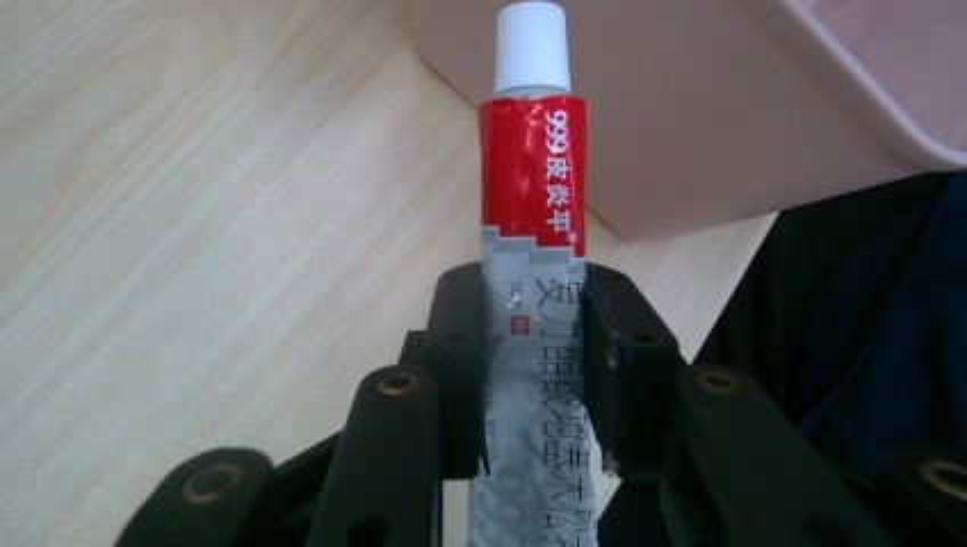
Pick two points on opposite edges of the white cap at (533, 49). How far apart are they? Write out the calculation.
True size ~ 1.4 cm
Edges: (496, 49), (566, 49)
Size in pixels = 566 - 496 = 70 px
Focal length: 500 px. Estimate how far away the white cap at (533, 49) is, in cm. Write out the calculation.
Depth = focal length * true size / size in pixels = 500 * 1.4 / 70 = 10.0 cm
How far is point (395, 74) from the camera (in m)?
0.205
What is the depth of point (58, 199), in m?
0.168
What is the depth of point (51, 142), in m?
0.169
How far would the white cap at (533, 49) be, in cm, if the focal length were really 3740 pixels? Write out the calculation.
Depth = focal length * true size / size in pixels = 3740 * 1.4 / 70 = 74.8 cm
